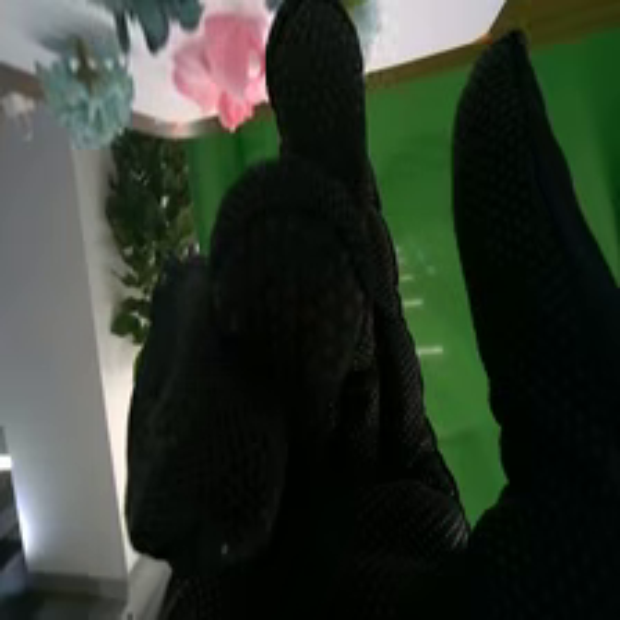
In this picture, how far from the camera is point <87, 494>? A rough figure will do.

262 cm

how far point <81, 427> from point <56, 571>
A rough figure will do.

81 cm

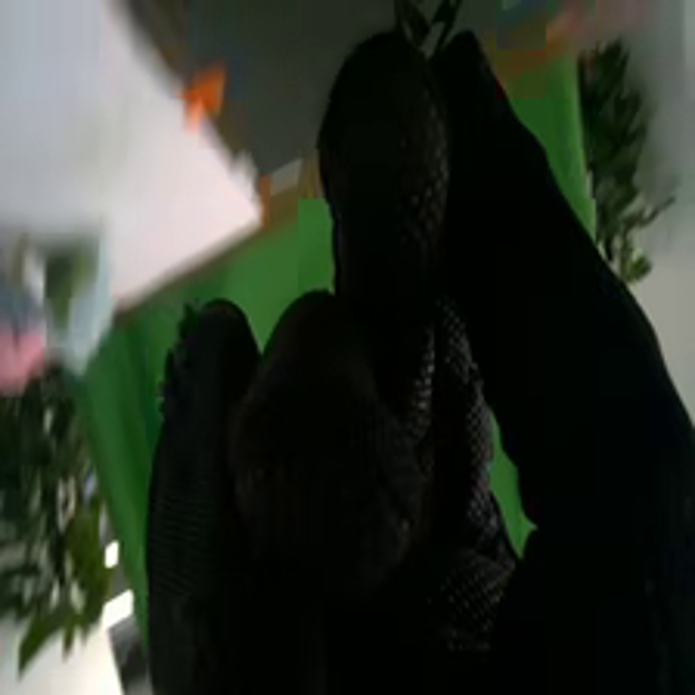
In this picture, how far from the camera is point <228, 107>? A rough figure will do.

18 cm

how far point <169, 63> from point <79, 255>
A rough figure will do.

13 cm

